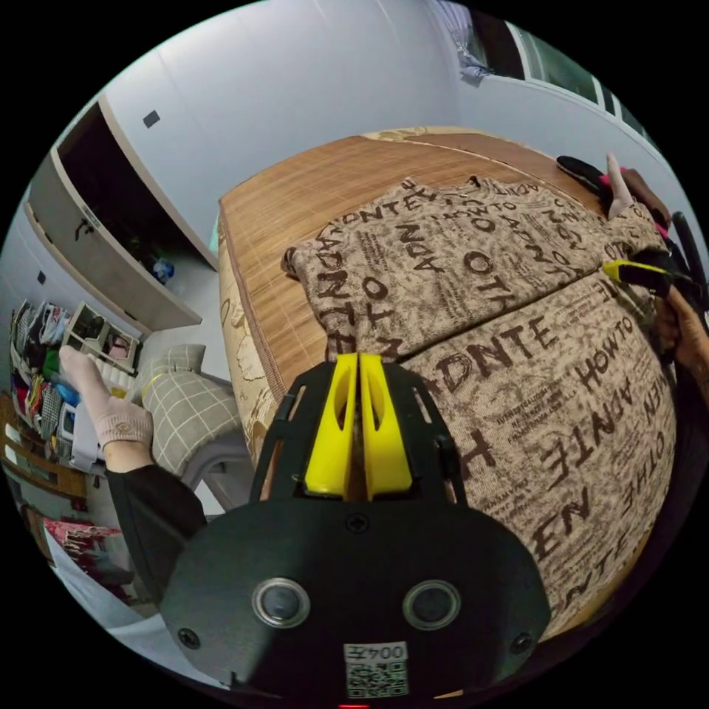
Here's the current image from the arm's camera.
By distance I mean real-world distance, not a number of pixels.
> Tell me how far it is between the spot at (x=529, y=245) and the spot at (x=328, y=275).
~32.9 centimetres.
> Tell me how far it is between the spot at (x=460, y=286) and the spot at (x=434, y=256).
~6.3 centimetres.
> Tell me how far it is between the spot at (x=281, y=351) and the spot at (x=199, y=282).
~229.7 centimetres.
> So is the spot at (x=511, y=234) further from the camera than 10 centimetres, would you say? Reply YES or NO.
YES.
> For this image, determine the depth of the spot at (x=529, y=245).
~24.0 centimetres.
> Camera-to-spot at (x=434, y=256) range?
~25.5 centimetres.
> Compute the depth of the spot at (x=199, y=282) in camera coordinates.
~172.0 centimetres.
